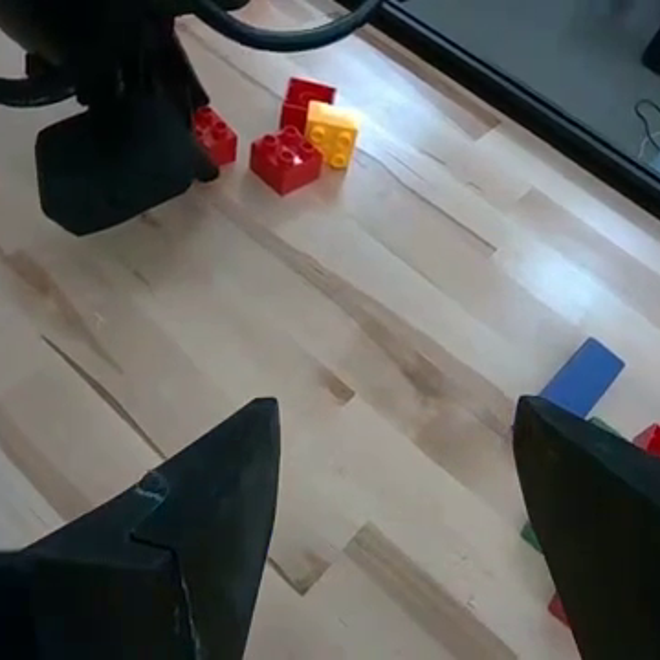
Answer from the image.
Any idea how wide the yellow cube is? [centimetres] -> It's about 3.0 cm across.
